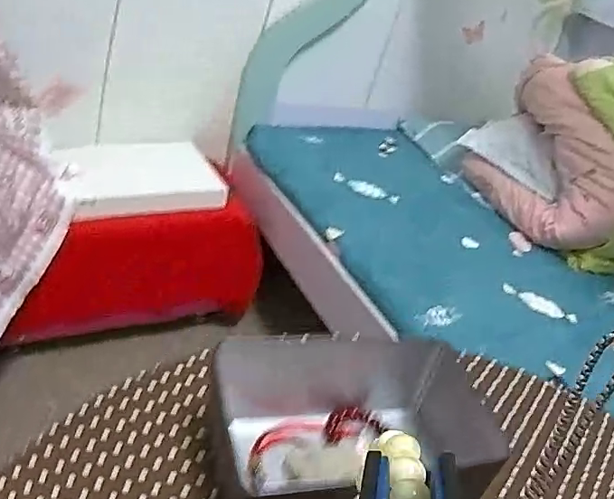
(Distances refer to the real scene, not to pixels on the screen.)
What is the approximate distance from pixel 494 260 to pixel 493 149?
41.1 centimetres

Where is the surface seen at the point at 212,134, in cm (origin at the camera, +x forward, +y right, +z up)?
(154.1, -27.1, 32.8)

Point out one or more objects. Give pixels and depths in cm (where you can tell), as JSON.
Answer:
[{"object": "red bench", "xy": [155, 264], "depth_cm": 126.0}, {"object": "brown dotted mat", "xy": [119, 472], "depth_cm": 28.1}, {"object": "clear jewelry box", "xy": [264, 381]}, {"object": "blue cover", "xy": [436, 237], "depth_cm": 124.2}]

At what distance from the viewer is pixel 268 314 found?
1.564 meters

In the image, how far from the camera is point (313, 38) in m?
1.479

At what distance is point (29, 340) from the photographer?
1.198 meters

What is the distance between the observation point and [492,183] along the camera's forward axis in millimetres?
1456

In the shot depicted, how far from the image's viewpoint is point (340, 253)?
112.0cm

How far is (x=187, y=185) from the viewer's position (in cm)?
127.5

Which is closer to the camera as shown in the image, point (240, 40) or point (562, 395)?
point (562, 395)

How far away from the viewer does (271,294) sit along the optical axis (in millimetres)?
1649

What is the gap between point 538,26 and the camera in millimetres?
1778

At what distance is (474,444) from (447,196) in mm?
1228

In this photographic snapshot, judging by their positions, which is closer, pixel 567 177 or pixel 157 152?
pixel 567 177

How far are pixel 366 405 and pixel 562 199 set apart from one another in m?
1.141

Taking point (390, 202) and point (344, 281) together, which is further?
point (390, 202)

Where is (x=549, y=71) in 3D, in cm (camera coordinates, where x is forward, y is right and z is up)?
(136.9, 63.8, 50.9)

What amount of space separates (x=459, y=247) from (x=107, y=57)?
0.986 m
